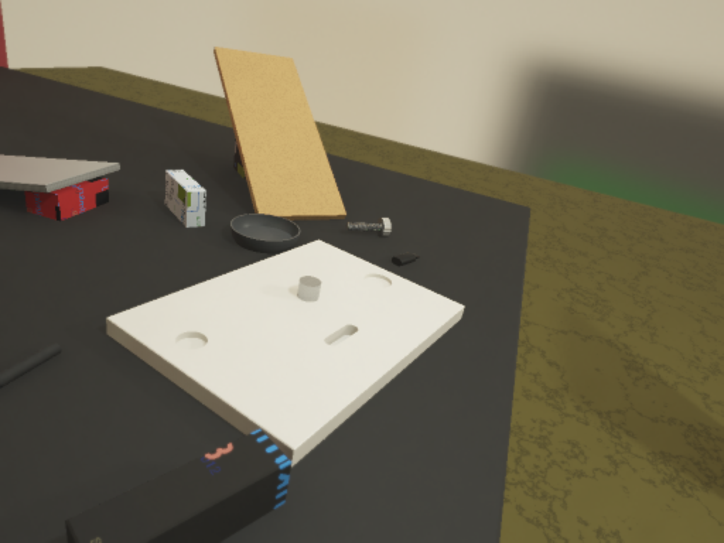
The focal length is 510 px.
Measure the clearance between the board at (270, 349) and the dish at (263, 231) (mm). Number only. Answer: 11
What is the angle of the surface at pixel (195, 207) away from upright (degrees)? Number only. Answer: 0
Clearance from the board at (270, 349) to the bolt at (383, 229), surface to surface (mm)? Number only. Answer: 50
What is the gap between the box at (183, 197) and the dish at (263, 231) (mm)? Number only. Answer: 25
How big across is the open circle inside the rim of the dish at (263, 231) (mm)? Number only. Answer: 57
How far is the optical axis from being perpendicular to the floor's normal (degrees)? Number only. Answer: 26
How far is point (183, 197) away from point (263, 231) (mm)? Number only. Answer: 73
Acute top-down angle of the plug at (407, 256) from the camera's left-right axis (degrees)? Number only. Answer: 47
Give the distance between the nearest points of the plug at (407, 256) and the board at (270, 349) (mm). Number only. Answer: 37
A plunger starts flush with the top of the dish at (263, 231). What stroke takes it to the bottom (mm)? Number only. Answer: 11
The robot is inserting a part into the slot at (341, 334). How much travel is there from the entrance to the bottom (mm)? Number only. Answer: 8
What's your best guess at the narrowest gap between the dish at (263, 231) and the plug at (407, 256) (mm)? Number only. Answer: 83
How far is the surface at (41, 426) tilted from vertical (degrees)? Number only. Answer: 90
